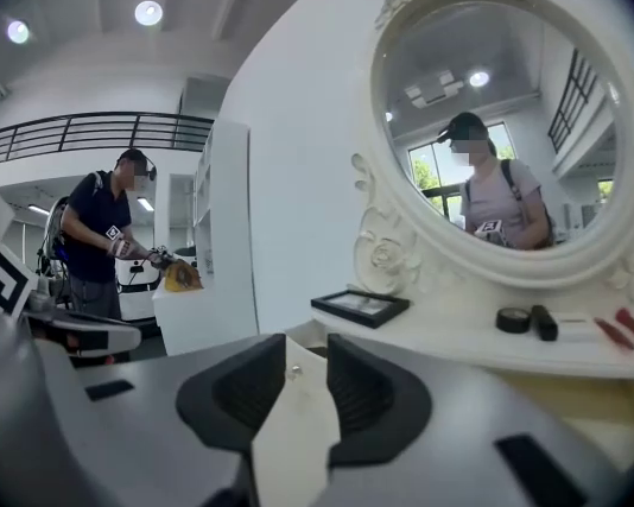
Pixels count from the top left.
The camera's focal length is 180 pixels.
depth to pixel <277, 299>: 0.88 m
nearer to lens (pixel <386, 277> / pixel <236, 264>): Pixel <386, 277>
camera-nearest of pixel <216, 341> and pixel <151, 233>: Pixel <216, 341>
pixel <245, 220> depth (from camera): 1.11 m
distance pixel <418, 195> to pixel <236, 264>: 1.06 m
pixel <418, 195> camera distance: 0.28 m
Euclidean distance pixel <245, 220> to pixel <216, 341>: 0.80 m
